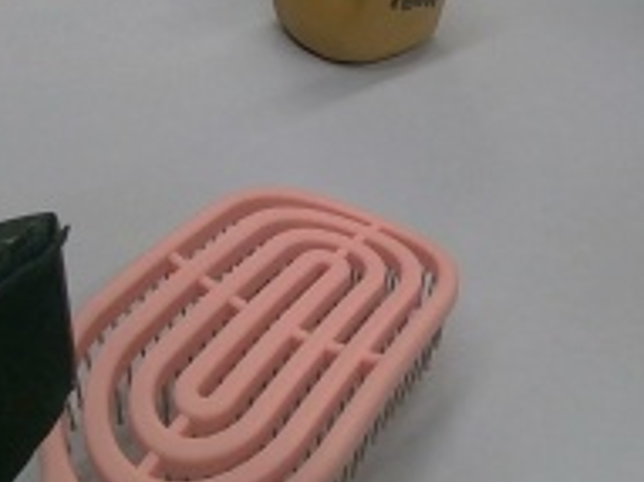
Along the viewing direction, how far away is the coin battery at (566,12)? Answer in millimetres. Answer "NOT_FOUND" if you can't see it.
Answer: NOT_FOUND
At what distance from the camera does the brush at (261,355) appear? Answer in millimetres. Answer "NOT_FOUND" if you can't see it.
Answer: About 172 mm.
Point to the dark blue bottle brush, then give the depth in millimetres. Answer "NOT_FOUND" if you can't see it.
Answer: NOT_FOUND
